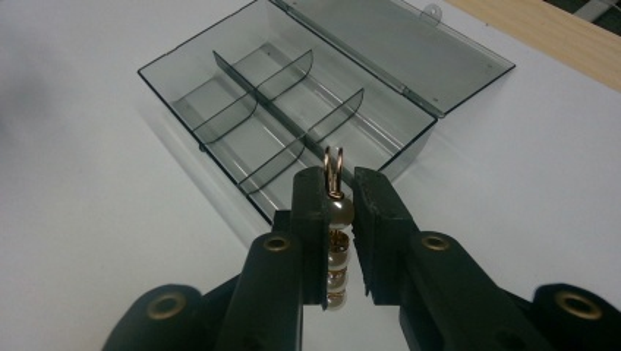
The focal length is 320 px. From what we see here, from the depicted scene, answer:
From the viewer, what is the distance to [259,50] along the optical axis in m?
0.296

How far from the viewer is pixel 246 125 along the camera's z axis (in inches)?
10.16

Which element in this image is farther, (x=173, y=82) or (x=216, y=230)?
(x=173, y=82)

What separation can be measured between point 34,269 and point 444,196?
11.26 inches

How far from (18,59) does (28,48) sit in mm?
15

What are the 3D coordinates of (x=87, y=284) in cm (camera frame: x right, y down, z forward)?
(-14.7, 7.2, 20.8)

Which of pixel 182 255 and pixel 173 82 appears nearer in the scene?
pixel 182 255

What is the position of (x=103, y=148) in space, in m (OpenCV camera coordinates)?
(-0.170, -0.022, 0.260)

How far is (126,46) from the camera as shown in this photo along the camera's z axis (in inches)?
12.41

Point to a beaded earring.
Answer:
[337, 242]

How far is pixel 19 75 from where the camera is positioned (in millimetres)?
305

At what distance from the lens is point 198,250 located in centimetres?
21.5

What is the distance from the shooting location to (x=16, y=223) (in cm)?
23.3

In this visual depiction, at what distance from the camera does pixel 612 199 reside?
211 millimetres

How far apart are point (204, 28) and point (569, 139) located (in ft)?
1.096

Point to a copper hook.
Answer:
[333,171]

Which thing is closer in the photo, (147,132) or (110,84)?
(147,132)

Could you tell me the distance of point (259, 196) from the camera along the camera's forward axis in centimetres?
22.8

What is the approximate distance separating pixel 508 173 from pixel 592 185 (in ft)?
0.175

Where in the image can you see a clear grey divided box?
[293,116]
